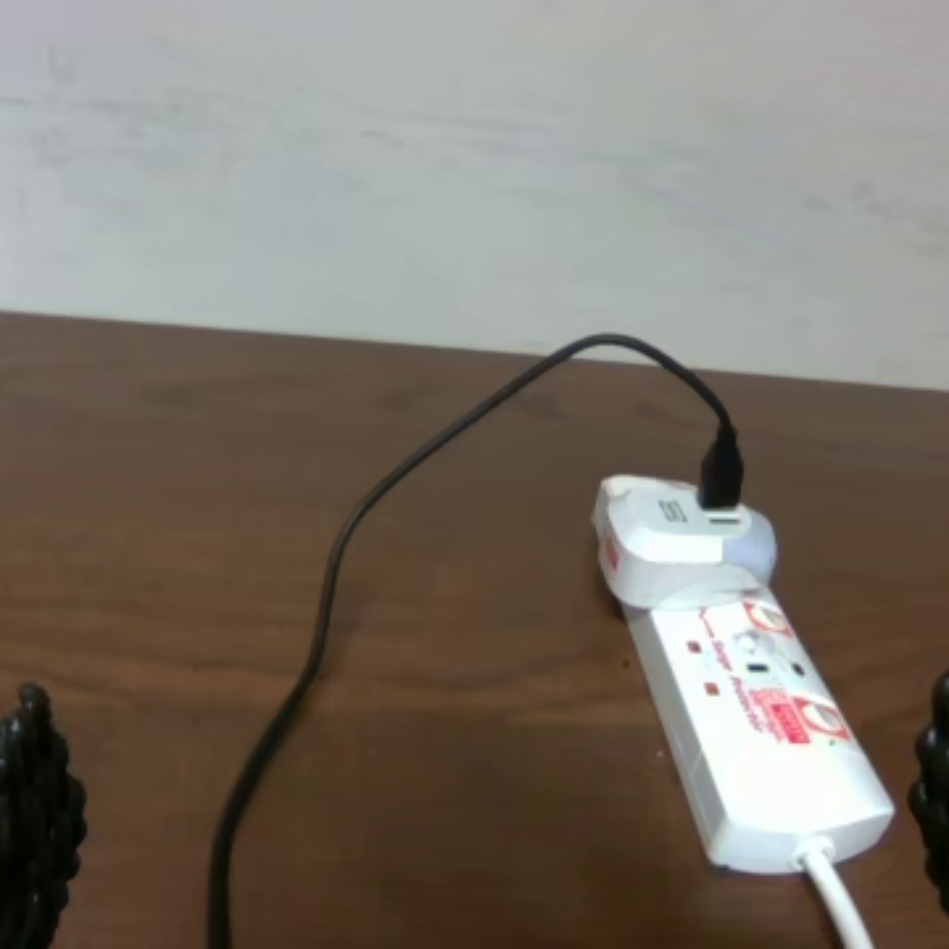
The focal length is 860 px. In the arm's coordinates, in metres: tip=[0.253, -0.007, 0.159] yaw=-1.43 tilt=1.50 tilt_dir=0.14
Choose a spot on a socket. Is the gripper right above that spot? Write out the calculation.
Socket: at (752, 691)
Spot straight below the gripper: below the picture
Gap right in the picture ≈ 0.112 m
Gap up in the picture ≈ 0.167 m
Picture right, in the arm's axes = (cos(yaw), sin(yaw)) = (cos(-1.43), sin(-1.43)) = (0.140, -0.990)
Picture up, in the arm's axes = (-sin(yaw), cos(yaw)) = (0.990, 0.140)
Move = gap right × picture right + gap up × picture up = 0.112 × (0.140, -0.990) + 0.167 × (0.990, 0.140) = (0.181, -0.087) m
Goal = tip + move = (0.253, -0.007) + (0.181, -0.087) = (0.434, -0.094) m
Distance to move = √(0.181² + (-0.087)²) = 0.201 m
Lined up (within 0.02 m)? 0.201 ≥ 0.02, so no
